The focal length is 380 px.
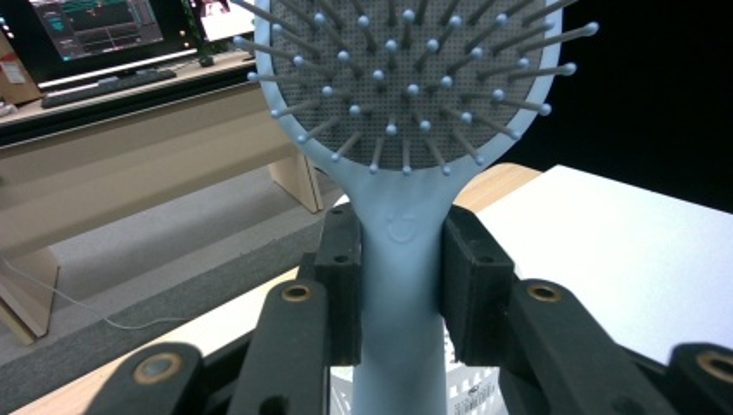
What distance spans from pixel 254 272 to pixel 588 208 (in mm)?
1375

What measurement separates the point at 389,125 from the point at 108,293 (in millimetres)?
1927

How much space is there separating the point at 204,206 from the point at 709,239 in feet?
7.247

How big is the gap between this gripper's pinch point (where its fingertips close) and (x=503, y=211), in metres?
0.415

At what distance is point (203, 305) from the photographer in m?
1.457

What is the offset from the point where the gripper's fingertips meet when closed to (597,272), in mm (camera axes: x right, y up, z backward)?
(224, -58, -264)

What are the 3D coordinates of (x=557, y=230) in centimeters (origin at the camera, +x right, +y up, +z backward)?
(22.6, -2.7, -44.2)

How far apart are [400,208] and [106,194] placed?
5.274 feet

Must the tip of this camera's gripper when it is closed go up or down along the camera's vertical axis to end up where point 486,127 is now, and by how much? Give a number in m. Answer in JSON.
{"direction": "up", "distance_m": 0.026}

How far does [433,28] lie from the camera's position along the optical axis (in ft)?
0.256

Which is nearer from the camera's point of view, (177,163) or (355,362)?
(355,362)

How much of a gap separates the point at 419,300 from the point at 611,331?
1.018 feet

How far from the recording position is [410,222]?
0.090 meters

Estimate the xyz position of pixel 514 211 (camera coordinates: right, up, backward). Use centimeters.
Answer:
(19.2, -0.5, -48.8)

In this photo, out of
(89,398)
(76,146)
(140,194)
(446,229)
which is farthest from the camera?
(140,194)

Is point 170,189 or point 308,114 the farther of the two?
point 170,189

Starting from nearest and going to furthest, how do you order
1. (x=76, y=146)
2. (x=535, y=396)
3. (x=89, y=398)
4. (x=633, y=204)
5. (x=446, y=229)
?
(x=535, y=396) < (x=446, y=229) < (x=89, y=398) < (x=633, y=204) < (x=76, y=146)

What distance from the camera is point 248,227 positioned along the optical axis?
1911 millimetres

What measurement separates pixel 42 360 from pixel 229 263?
70.6cm

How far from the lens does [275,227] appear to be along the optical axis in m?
1.875

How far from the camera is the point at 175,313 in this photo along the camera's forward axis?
1.435m

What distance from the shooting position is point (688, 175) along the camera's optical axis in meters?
0.787

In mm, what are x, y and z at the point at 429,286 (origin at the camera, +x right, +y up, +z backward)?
(16, -20, -94)

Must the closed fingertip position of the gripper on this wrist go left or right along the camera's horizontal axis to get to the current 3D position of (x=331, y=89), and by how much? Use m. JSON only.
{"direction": "left", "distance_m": 0.017}

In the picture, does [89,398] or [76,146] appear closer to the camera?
[89,398]

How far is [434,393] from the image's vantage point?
100mm

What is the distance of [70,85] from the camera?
1476 millimetres
